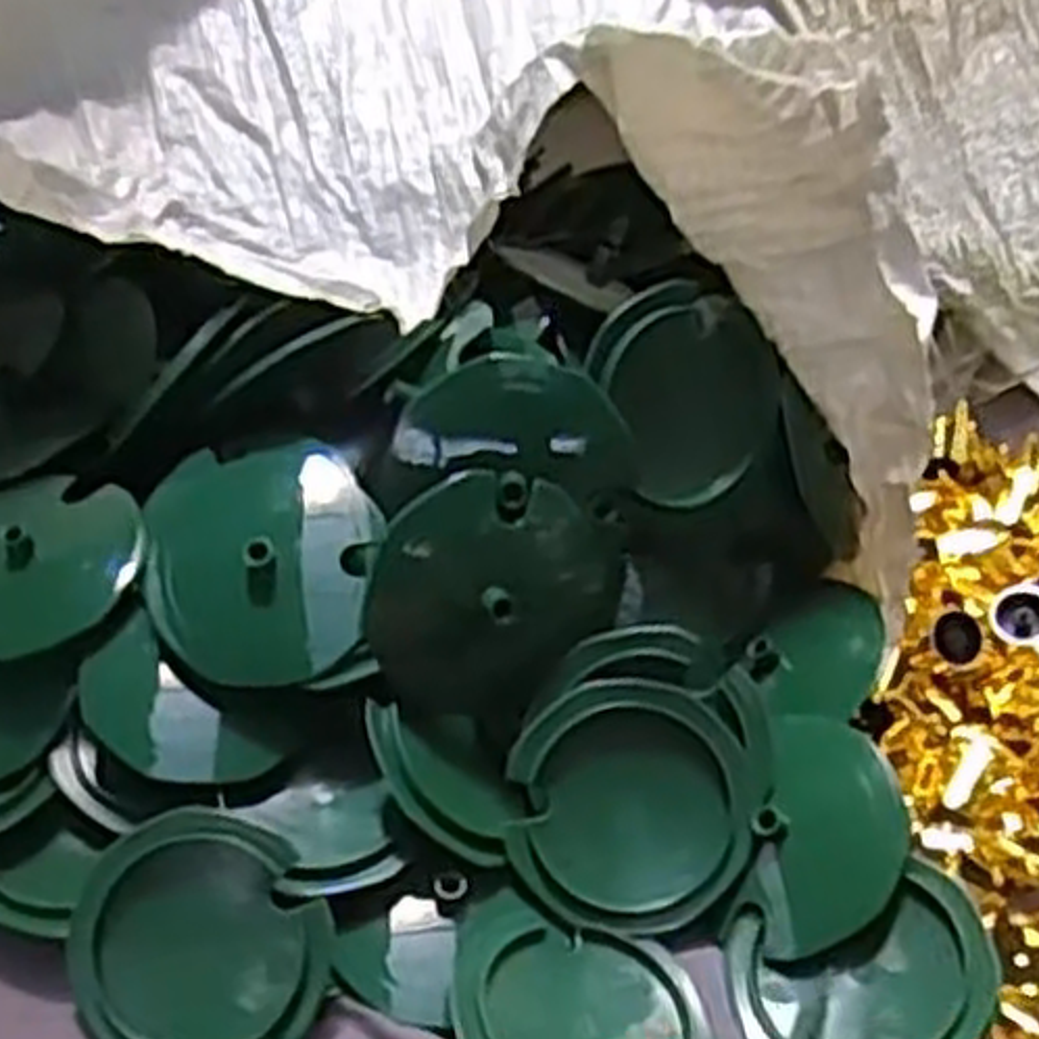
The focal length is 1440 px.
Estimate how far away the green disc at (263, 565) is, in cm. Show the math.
Edges: (262, 449), (262, 689)
Real span ≈ 8.2 cm
Span in the image = 689 - 449 = 240 px
Depth = focal length * real span / span in the image = 1440 * 8.2 / 240 = 49.2 cm
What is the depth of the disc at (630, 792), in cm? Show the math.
Edges: (636, 679), (638, 936)
Real span ≈ 7.9 cm
Span in the image = sqrt((638 - 636)^2 + (936 - 679)^2) = 257 px
Depth = focal length * real span / span in the image = 1440 * 7.9 / 257 = 44.3 cm
